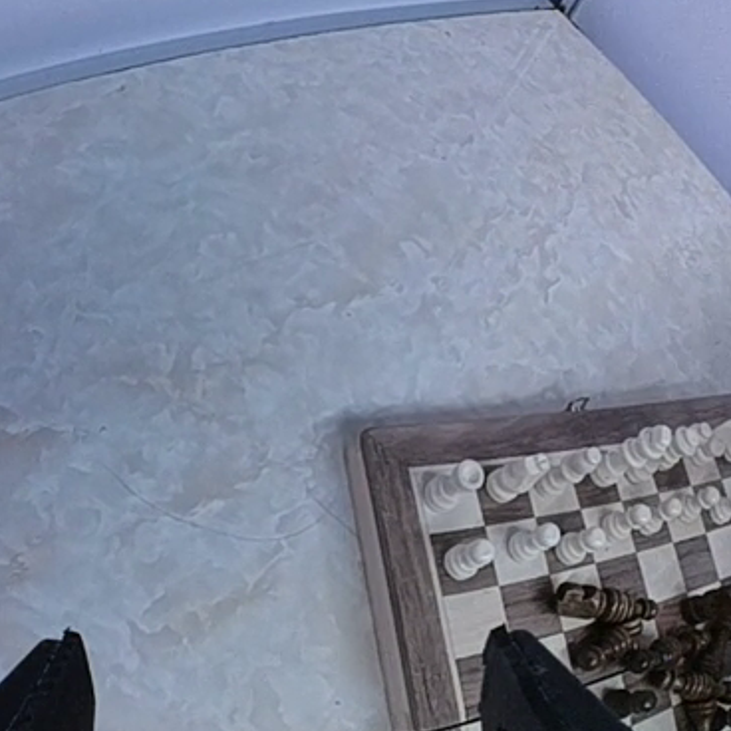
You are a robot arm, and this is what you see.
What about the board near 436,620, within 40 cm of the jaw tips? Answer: Yes
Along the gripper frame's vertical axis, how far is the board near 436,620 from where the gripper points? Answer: Down 15.5 cm
